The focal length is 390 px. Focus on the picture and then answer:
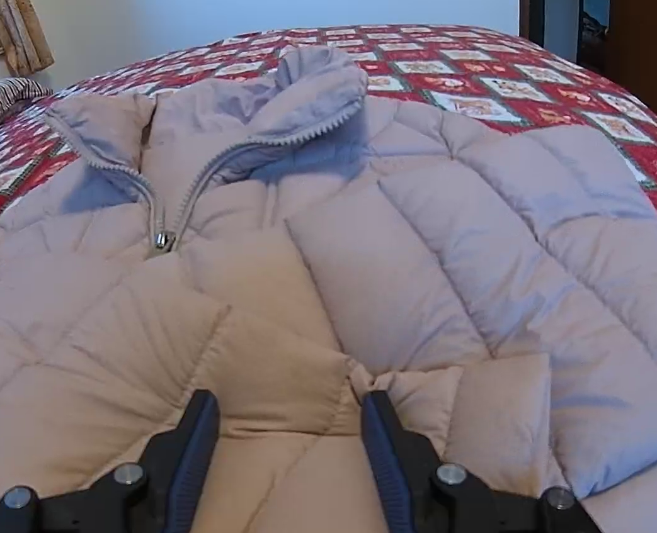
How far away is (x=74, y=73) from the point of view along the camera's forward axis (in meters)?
1.52

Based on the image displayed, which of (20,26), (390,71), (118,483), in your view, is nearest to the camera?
(118,483)

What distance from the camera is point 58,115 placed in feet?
0.61

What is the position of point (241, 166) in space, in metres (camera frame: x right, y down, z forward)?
(-0.049, -0.059, 0.214)

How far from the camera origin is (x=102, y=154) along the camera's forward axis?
0.21 m

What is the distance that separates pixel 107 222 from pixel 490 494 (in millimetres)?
228

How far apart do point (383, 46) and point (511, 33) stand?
1649 mm

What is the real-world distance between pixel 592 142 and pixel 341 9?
6.179 ft

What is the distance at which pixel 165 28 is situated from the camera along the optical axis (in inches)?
62.08

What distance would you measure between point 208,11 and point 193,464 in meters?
2.08

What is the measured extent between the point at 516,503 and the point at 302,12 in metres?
2.06

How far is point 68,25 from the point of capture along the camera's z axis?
55.45 inches

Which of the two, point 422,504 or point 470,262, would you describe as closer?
point 422,504

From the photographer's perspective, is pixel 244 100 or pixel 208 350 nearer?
pixel 208 350

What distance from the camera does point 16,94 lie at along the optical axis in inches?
36.81

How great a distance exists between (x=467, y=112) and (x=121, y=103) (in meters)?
0.31

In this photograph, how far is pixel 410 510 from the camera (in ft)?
0.20

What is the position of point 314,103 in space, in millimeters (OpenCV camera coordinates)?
(-7, -108, 238)

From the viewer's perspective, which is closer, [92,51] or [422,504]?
[422,504]

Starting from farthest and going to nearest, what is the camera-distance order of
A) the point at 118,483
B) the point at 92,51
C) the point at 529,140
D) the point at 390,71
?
the point at 92,51, the point at 390,71, the point at 529,140, the point at 118,483

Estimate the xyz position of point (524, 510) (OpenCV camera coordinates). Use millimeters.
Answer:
(42, 48, 60)

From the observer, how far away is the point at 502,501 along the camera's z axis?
0.06 meters

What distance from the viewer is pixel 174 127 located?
298 mm
